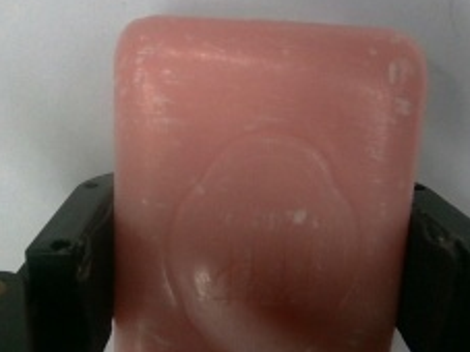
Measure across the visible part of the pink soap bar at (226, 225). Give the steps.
Real size ≈ 4.6 cm
Edge pixels: (117, 222), (405, 231)
Apparent size = √((405 − 117)² + (231 − 222)²) = 288 px
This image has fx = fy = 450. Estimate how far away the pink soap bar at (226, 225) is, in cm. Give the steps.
Distance = focal length × real size / apparent size = 450 × 4.6 / 288 = 7.2 cm
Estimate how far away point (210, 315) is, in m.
0.07
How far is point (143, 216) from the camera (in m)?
0.07
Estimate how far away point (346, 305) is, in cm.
7.1
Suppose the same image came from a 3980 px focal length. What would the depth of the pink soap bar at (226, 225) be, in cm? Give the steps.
Distance = focal length × real size / apparent size = 3980 × 4.6 / 288 = 63.6 cm
